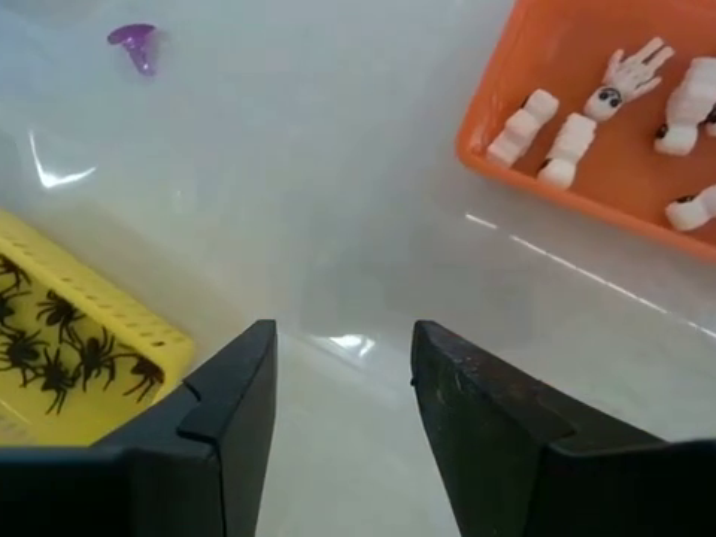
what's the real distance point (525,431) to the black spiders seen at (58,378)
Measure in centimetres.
24.3
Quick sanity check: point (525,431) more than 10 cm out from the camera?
Nope
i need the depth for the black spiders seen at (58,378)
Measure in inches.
9.1
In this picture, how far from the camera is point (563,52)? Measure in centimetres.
20.5
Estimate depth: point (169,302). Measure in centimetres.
22.9
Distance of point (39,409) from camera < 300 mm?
Yep
